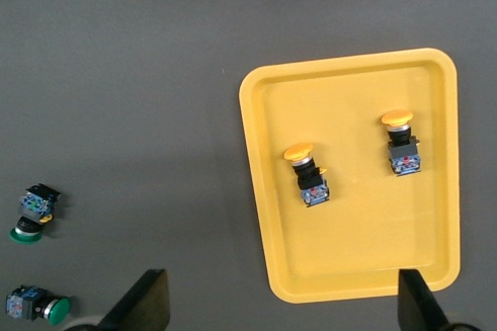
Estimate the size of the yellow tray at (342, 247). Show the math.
True size ≈ 26.5 cm
Edges: (254, 187), (457, 166)
Size in the image = √((457 − 254)² + (187 − 166)²) = 204 px
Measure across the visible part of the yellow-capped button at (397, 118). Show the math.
True size ≈ 3.8 cm
Edges: (382, 118), (412, 118)
Size in the image = 412 − 382 = 30 px
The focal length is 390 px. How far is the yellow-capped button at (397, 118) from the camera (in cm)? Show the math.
Distance from the camera = focal length × true size ÷ size in the image = 390 × 3.8 ÷ 30 = 49.4 cm
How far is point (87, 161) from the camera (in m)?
0.546
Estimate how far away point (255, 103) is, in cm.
49.8
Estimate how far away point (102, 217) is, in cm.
56.7
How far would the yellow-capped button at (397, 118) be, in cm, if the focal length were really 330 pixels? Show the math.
Distance from the camera = focal length × true size ÷ size in the image = 330 × 3.8 ÷ 30 = 41.8 cm
